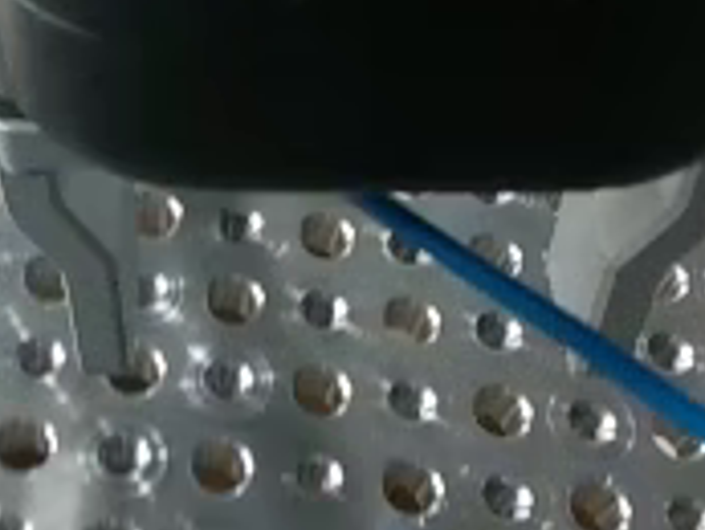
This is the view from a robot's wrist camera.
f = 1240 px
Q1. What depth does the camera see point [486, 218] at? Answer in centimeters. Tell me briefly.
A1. Approximately 21.1 cm.

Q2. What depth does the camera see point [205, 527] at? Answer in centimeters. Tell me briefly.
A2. Approximately 17.3 cm.

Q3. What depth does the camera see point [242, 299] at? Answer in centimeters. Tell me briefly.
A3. Approximately 19.5 cm.

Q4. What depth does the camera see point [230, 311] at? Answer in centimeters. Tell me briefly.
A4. Approximately 19.5 cm.

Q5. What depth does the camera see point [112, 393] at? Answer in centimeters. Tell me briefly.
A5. Approximately 18.0 cm.

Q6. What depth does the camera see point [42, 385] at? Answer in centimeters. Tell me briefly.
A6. Approximately 17.9 cm.

